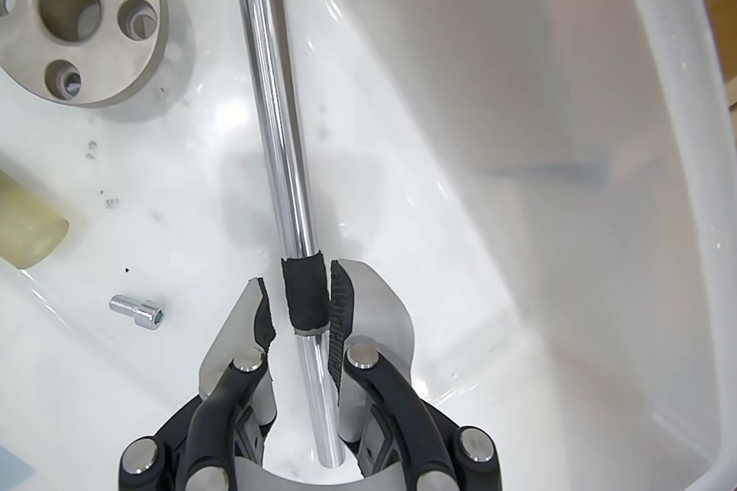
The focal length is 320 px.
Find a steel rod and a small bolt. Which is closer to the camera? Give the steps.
Steel rod: at (275, 101), depth ~ 11.4 cm
Small bolt: at (137, 312), depth ~ 14.2 cm
Depths: 11.4 < 14.2
Answer: steel rod
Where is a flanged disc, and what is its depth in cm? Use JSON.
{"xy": [74, 22], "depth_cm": 10.1}
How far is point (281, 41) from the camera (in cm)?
10.6
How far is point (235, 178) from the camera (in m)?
0.133
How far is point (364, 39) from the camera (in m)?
0.122
